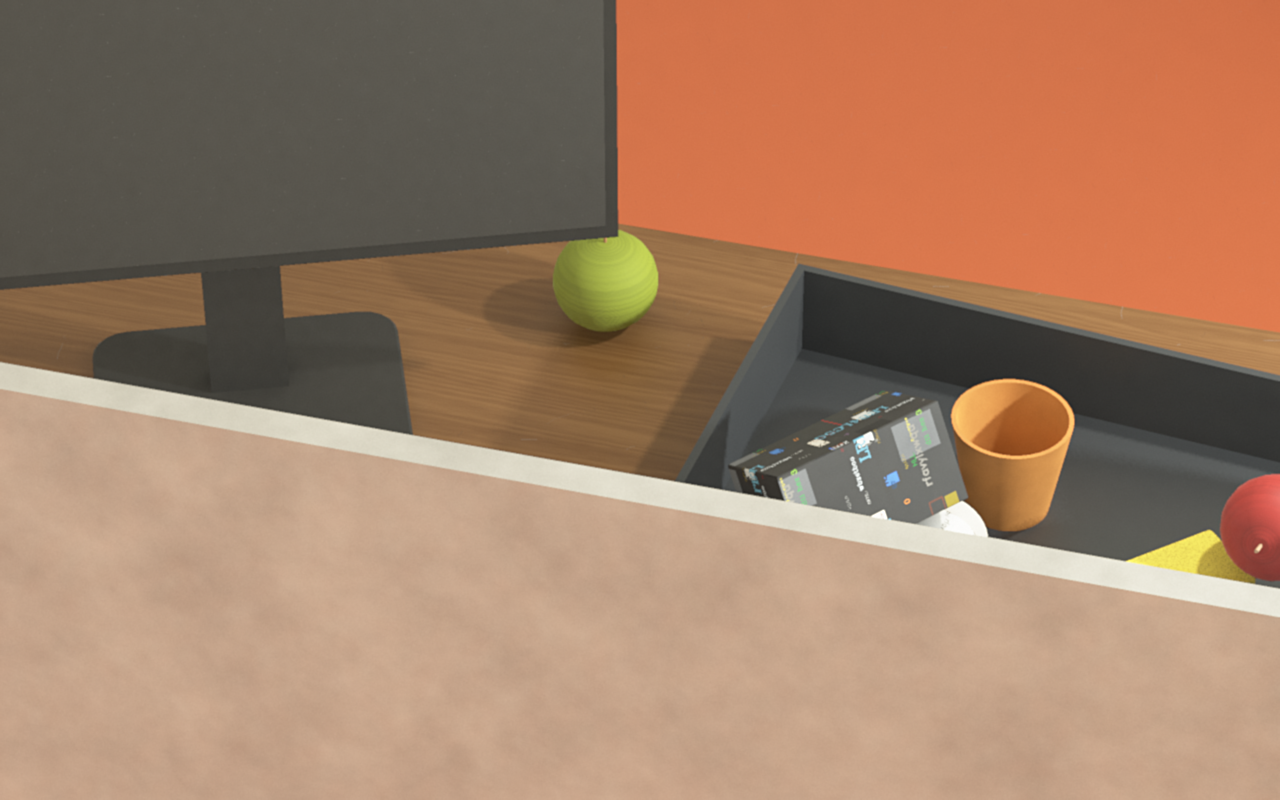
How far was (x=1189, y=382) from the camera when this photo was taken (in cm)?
291.5

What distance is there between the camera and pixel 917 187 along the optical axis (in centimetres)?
445.1

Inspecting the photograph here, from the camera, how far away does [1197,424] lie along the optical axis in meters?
2.94

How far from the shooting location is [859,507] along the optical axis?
2.74 metres

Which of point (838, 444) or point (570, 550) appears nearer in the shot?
point (570, 550)

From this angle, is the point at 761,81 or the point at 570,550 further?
the point at 761,81

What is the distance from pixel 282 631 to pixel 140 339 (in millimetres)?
829

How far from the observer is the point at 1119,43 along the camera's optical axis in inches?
183.10

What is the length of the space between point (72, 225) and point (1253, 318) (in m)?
1.75

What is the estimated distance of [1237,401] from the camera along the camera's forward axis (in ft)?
9.55

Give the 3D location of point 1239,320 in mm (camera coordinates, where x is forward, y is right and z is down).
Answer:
(4279, 611, -81)

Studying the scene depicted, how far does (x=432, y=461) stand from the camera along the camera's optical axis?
212.9 centimetres

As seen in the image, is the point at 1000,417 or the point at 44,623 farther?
the point at 1000,417

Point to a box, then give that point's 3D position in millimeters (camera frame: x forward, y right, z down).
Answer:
(862, 462), at (2734, 145, 41)

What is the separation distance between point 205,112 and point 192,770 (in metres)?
0.63

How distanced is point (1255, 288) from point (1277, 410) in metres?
1.44

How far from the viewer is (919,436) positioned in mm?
2751

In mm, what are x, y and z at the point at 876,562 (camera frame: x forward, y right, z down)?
(2087, 118, 81)
